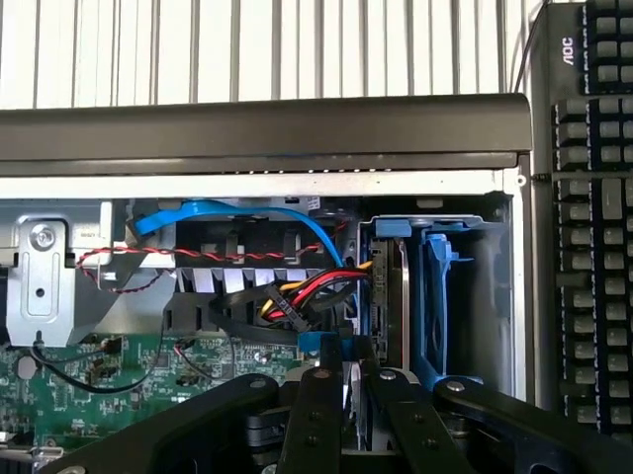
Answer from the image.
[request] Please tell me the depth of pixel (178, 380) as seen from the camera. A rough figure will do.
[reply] 32 cm or so.
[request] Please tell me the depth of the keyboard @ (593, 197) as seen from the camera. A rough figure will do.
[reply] 30 cm or so.
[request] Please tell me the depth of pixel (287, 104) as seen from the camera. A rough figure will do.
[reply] 18 cm or so.
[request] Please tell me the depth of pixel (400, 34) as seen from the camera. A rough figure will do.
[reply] 36 cm or so.
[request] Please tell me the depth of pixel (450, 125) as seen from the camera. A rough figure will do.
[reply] 17 cm or so.
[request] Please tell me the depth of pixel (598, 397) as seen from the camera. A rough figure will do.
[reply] 29 cm or so.
